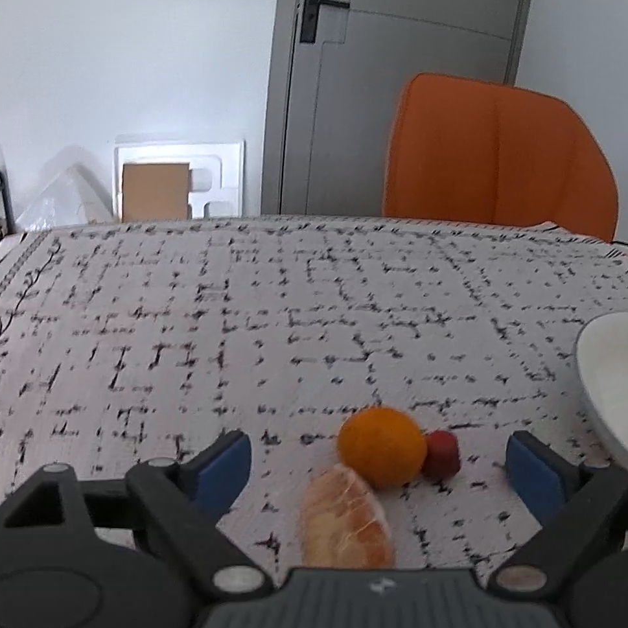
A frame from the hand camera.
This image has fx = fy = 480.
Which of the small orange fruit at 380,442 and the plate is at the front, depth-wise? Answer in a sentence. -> Of the small orange fruit at 380,442 and the plate, the one in front from the camera's view is the small orange fruit.
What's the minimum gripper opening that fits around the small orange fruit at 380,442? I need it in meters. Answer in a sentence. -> To grasp the small orange fruit at 380,442, the gripper must open about 0.041 m.
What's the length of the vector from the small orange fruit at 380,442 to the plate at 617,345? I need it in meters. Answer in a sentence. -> A string stretched from the small orange fruit at 380,442 to the plate at 617,345 would measure 0.210 m.
